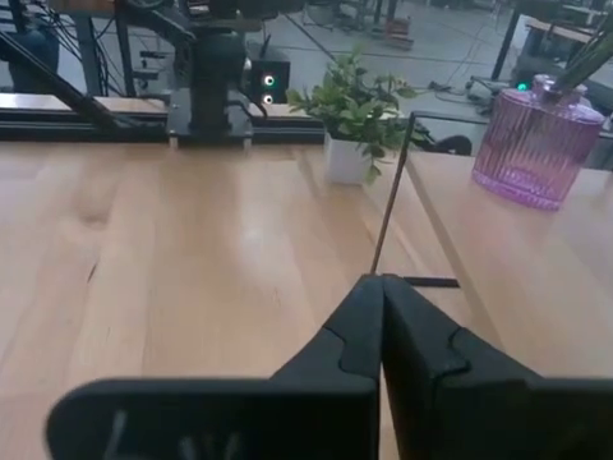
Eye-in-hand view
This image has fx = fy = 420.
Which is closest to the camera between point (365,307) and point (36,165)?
point (365,307)
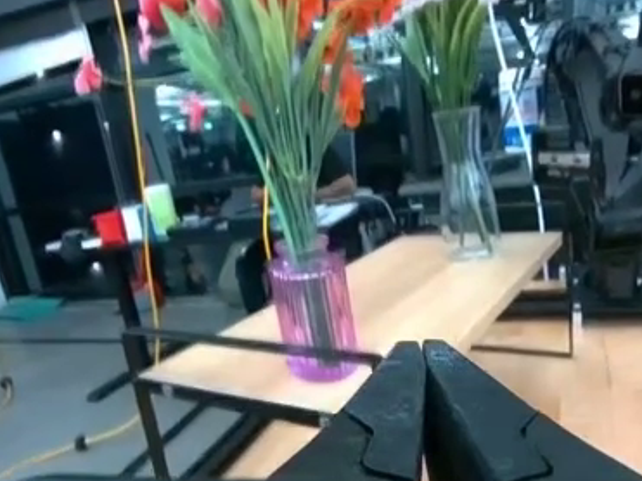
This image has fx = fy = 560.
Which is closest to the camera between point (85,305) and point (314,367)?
point (314,367)
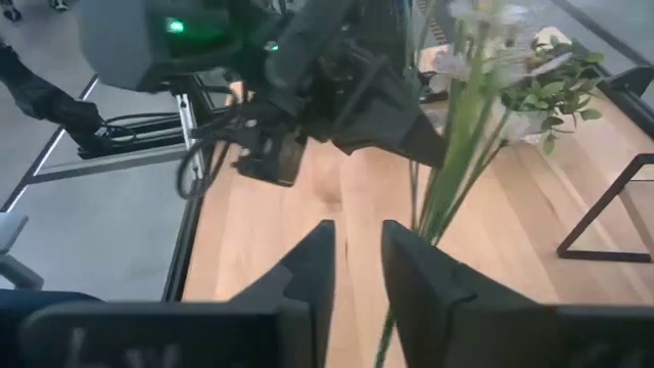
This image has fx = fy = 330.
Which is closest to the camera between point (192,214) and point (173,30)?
point (173,30)
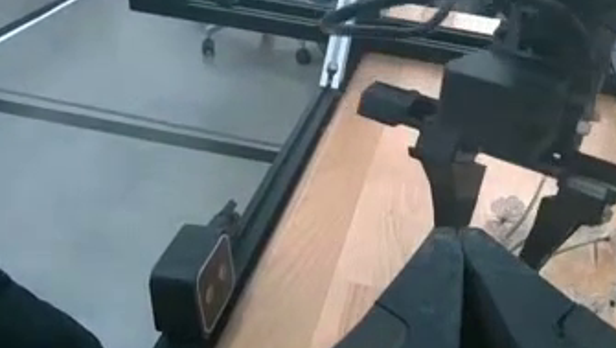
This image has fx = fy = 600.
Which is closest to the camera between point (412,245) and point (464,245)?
point (464,245)
